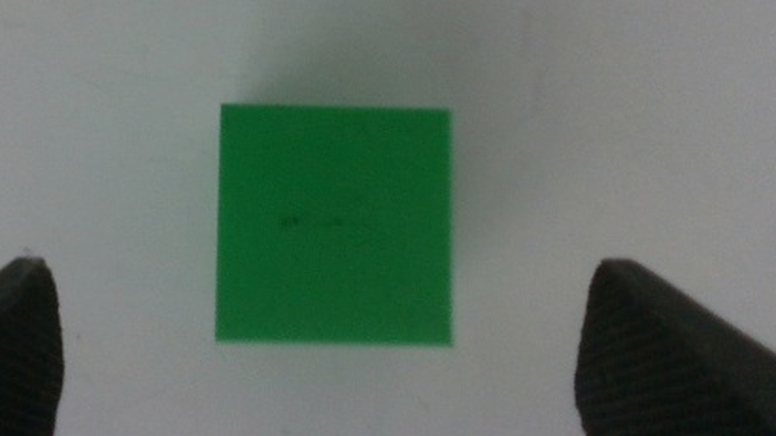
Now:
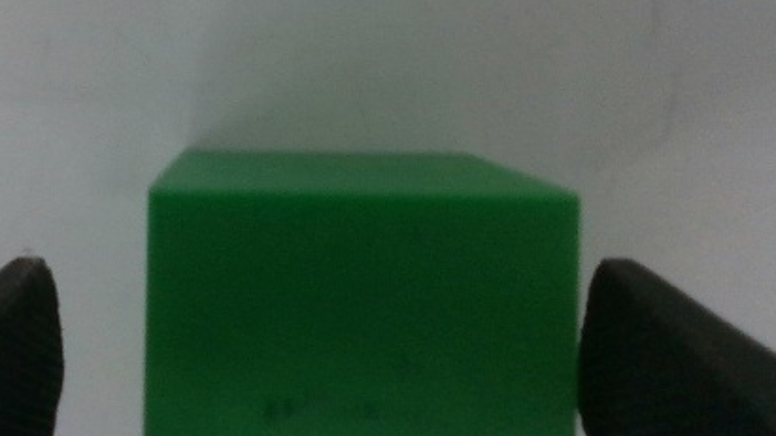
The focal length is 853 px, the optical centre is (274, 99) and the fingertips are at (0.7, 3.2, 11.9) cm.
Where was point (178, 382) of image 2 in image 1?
[235, 206]
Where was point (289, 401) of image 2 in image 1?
[295, 216]
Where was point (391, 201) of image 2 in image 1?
[354, 115]
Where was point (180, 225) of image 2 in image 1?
[238, 121]
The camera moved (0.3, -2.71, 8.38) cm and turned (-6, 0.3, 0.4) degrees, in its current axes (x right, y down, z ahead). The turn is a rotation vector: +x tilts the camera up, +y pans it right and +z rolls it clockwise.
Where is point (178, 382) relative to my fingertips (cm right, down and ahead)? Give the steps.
In image 1: (235, 206)
Lens distortion: small
Without the rotation = (235, 206) rotated by (6, -0.3, -0.4) degrees = (231, 116)
Parallax in y = 116 - 382 = -266 px
Pixels from centre = 116 - 99 = 17 px
Depth = (focal length * move down - pixels from centre * move ahead) / parallax = (853 * (-2.71) - 17 * 8.38) / (-266) = (-2311.63 - 142.46) / (-266) = -2454.09 / (-266) = 9.2 cm
Right of the camera = (x - centre x) * depth / focal length = (178 - 274) * 9.2 / 853 = -1.0 cm
Down from the camera = (y - centre y) * depth / focal length = (382 - 99) * 9.2 / 853 = 3.1 cm
From the fingertips = (right, down, depth) - fingertips = (-1.0, 3.1, 9.2) - (0.7, 3.2, 11.9) = (-1.7, -0.1, -2.7) cm
Between the fingers? maybe
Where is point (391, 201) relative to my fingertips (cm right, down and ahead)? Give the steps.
In image 1: (354, 115)
Lens distortion: small
Without the rotation = (354, 115) rotated by (6, -0.3, -0.4) degrees = (350, 25)
Parallax in y = 25 - 201 = -176 px
Pixels from centre = 25 - 99 = -74 px
Depth = (focal length * move down - pixels from centre * move ahead) / parallax = (853 * (-2.71) - (-74) * 8.38) / (-176) = (-2311.63 - (-620.12)) / (-176) = -1691.51 / (-176) = 9.6 cm
Right of the camera = (x - centre x) * depth / focal length = (391 - 274) * 9.6 / 853 = 1.3 cm
Down from the camera = (y - centre y) * depth / focal length = (201 - 99) * 9.6 / 853 = 1.1 cm
From the fingertips = (right, down, depth) - fingertips = (1.3, 1.1, 9.6) - (0.7, 3.2, 11.9) = (0.6, -2.1, -2.3) cm
Between the fingers? no
